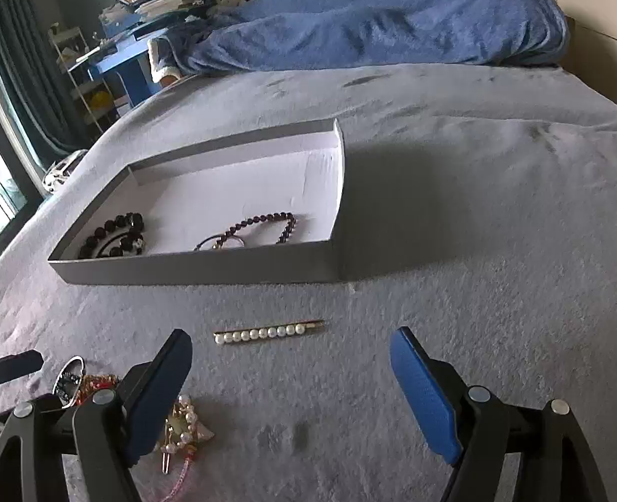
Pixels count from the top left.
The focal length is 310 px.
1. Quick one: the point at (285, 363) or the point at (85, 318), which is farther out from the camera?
The point at (85, 318), it's more distant.
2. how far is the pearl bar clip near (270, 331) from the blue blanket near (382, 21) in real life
They're about 916 millimetres apart.
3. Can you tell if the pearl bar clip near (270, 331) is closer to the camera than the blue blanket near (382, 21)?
yes
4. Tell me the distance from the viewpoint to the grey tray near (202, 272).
The depth is 206 millimetres.
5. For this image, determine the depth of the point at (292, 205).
It's 268 millimetres away.
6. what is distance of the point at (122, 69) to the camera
Looks like 1414 millimetres.
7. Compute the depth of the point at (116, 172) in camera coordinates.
Maybe 462 millimetres.
